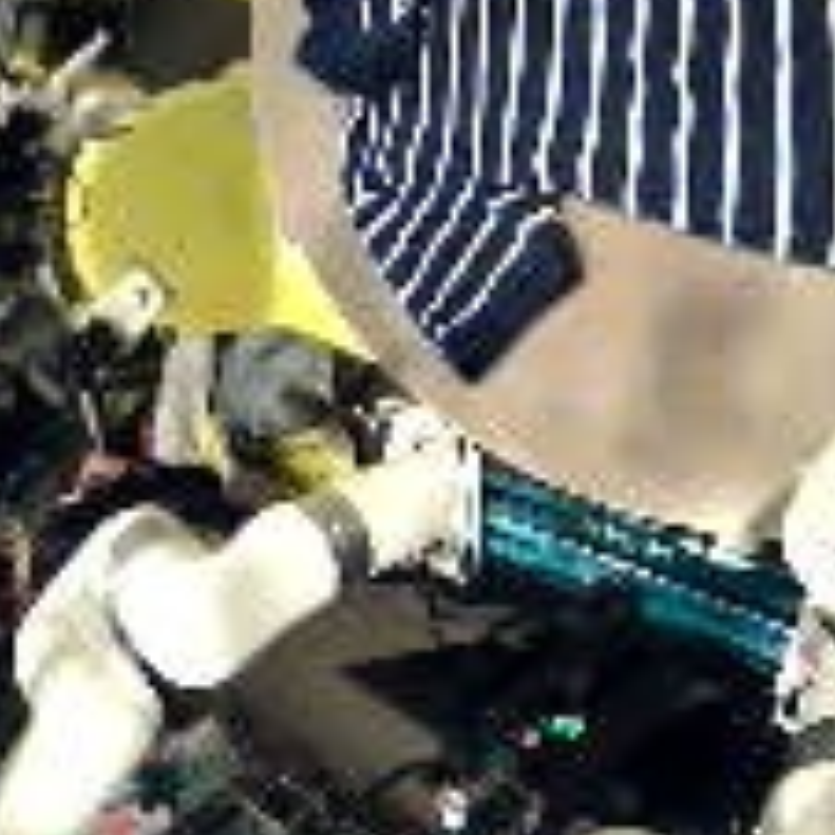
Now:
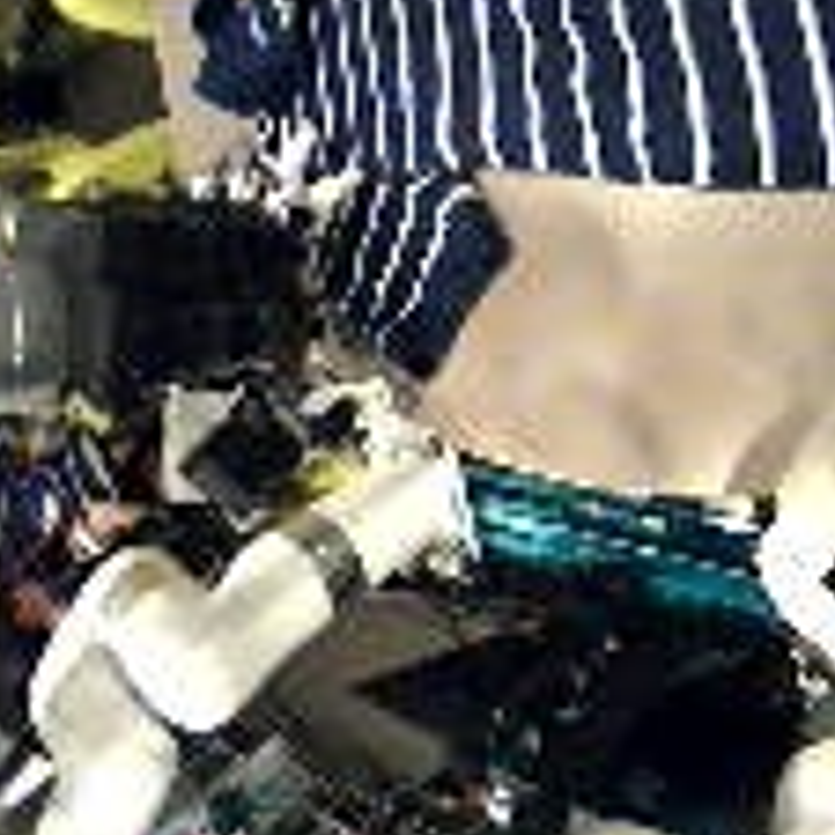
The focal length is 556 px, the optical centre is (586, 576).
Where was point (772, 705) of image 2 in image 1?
[752, 741]
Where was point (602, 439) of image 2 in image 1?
[632, 460]
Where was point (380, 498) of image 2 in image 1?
[397, 486]
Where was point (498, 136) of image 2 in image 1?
[595, 168]
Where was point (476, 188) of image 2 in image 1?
[560, 213]
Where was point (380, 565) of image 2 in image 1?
[384, 553]
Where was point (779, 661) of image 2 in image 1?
[761, 698]
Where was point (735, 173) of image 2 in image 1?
[807, 249]
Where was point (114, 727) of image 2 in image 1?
[98, 674]
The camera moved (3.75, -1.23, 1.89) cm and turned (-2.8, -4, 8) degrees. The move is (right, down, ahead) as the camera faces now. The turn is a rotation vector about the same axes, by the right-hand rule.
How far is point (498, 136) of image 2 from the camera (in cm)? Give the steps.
Same point in image 1: (595, 168)
Lens distortion: too large to triangulate
Depth by eye ≈ 25.7 cm
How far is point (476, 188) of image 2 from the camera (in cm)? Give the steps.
Same point in image 1: (560, 213)
Lens distortion: too large to triangulate
Depth by eye ≈ 28.8 cm
